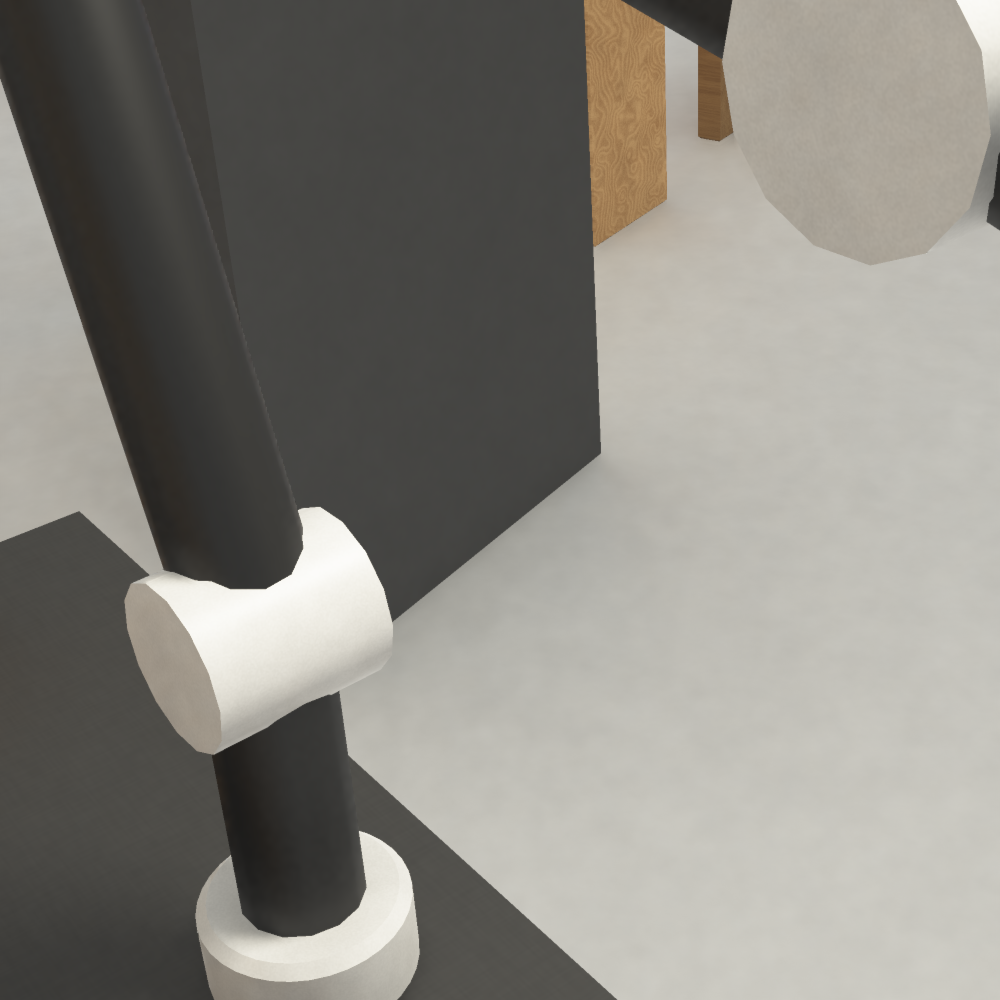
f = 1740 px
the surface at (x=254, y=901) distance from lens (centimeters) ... 56.2
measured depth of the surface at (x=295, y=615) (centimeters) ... 50.4
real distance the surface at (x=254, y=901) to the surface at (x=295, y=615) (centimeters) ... 11.4
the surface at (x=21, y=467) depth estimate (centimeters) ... 222.6
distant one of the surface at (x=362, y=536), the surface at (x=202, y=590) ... surface at (x=362, y=536)
